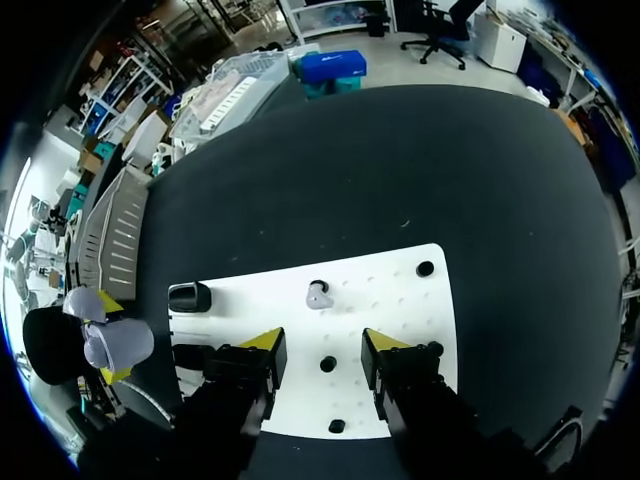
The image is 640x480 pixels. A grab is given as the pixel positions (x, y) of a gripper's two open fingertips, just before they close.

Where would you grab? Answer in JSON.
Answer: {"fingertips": [[300, 317], [348, 276]]}

